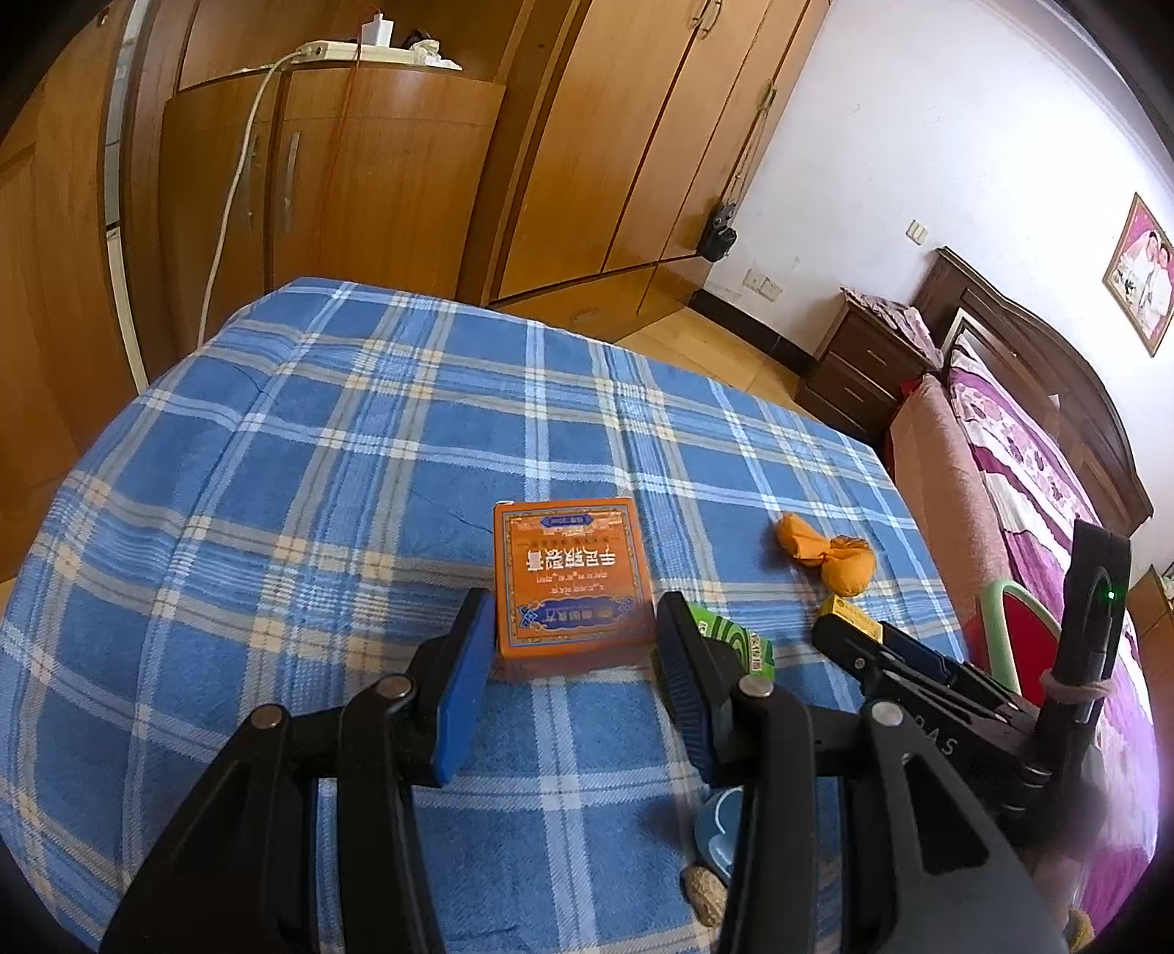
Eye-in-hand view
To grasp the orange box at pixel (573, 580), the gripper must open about 1.7 inches.
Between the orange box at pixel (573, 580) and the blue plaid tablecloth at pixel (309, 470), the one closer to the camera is the orange box.
